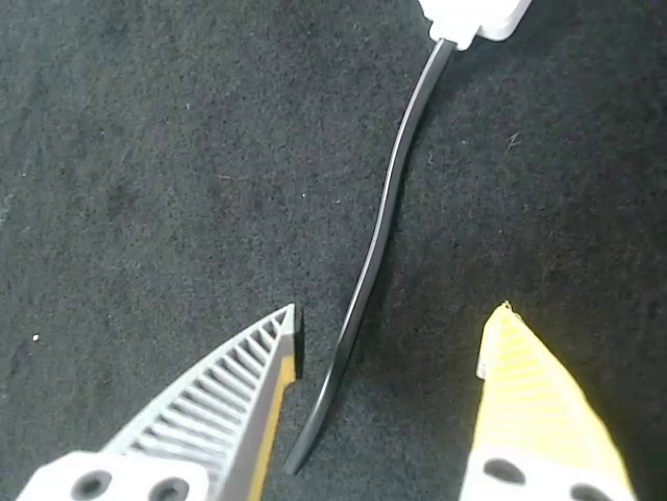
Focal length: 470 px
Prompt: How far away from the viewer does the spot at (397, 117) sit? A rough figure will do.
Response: 6in

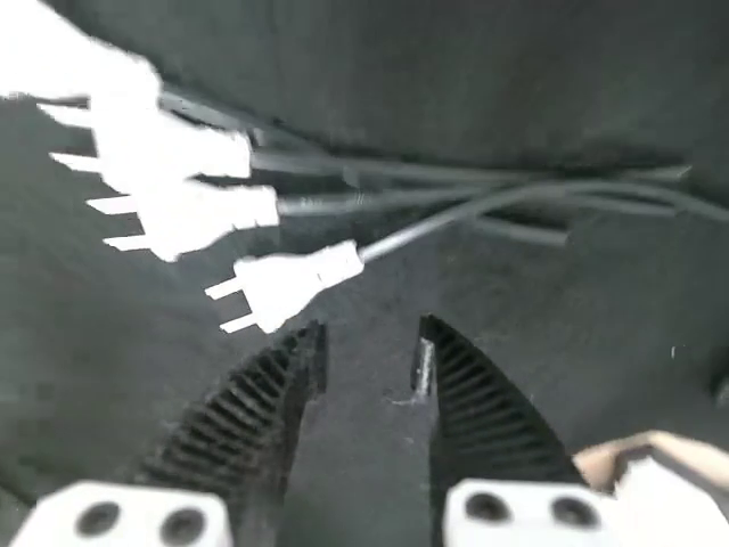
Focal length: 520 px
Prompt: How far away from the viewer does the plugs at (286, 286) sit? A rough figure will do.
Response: 7in

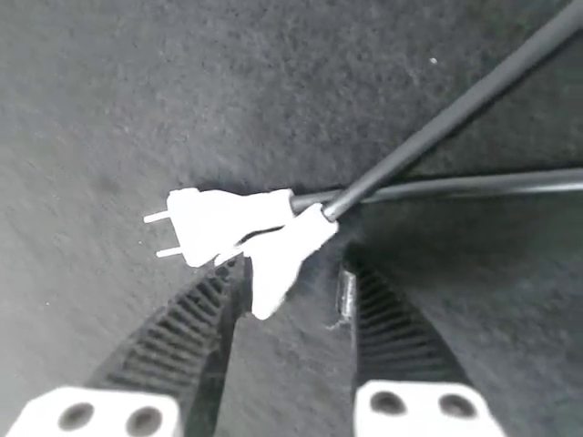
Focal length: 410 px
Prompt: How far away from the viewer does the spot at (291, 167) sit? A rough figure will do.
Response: 5in

